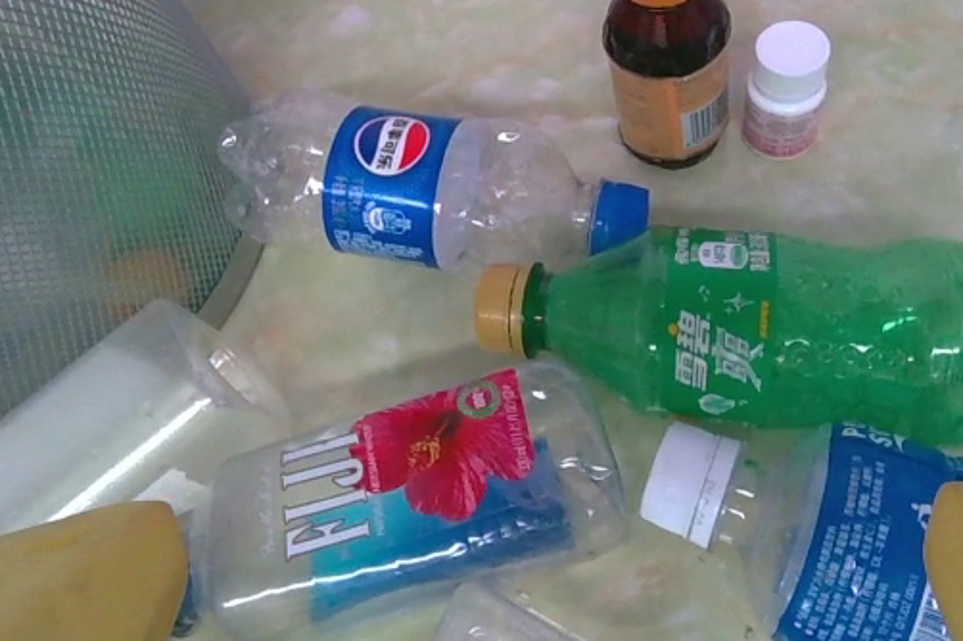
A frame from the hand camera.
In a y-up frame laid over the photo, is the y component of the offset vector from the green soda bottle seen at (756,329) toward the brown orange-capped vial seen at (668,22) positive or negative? Positive.
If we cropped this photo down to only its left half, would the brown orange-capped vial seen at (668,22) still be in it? No.
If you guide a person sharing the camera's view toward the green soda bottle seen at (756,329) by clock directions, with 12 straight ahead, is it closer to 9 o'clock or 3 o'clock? 3 o'clock.
